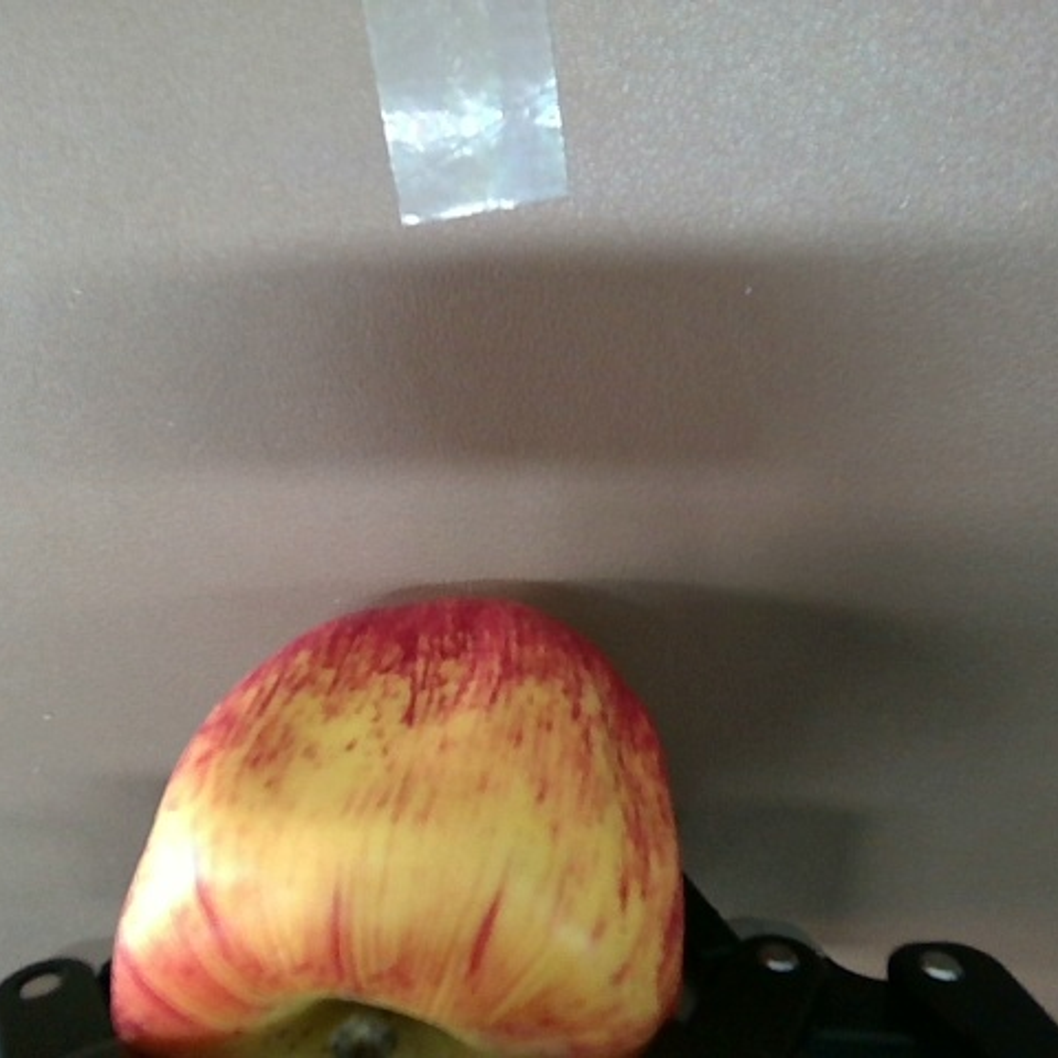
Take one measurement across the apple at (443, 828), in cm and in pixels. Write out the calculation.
Real size ~ 6.0 cm
Endpoints: (150, 828), (675, 828)
Size in the image = 675 - 150 = 525 px
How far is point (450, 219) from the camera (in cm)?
11.6
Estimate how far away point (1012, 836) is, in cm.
13.6
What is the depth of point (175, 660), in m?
0.146
